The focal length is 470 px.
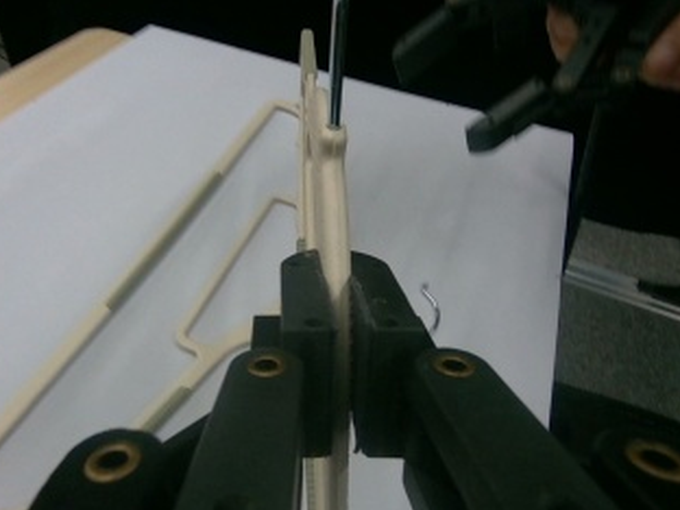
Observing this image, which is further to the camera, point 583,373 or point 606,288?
point 606,288

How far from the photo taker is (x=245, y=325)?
293mm

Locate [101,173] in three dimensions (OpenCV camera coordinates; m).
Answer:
(-0.196, -0.067, 0.369)

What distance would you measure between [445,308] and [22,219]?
312 millimetres

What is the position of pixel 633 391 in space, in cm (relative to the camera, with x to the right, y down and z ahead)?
(64.7, 30.3, 111.5)

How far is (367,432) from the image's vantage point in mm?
83

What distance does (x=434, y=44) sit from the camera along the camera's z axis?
27.2cm

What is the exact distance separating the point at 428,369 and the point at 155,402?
0.223 metres

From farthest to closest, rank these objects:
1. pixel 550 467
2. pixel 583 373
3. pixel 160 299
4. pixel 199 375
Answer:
1. pixel 583 373
2. pixel 160 299
3. pixel 199 375
4. pixel 550 467

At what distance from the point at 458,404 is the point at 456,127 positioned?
1.478 ft

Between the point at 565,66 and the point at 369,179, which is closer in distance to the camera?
the point at 565,66

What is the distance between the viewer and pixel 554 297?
0.351 m

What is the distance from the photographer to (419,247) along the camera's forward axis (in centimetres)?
36.4

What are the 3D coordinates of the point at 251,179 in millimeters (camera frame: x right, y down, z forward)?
(-74, -63, 388)

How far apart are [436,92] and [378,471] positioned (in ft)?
2.439

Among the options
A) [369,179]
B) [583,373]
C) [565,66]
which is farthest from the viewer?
[583,373]

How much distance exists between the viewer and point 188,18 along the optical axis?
106.4 cm

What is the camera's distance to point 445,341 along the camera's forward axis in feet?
1.023

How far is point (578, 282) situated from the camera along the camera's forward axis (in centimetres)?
132.3

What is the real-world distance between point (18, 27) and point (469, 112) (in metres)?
1.238

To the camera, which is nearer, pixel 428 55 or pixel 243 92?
pixel 428 55

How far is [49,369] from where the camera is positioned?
25.4 centimetres

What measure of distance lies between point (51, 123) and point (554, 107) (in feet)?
1.328
